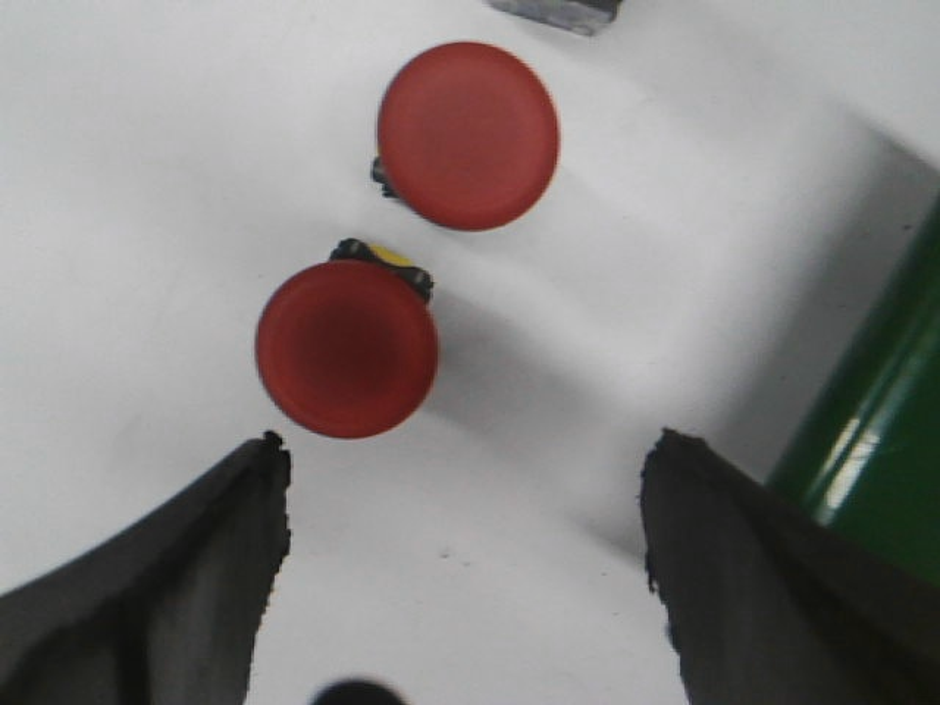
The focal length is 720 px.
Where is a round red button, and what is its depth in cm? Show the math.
Location: (467, 124)
Endpoints: (468, 43), (468, 228)
Apparent size = 228 - 43 = 185 px
Real size ≈ 3.7 cm
Depth = focal length × real size / apparent size = 720 × 3.7 / 185 = 14.4 cm
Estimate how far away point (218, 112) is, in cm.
21.5
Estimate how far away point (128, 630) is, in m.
0.07
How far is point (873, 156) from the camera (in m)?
0.23
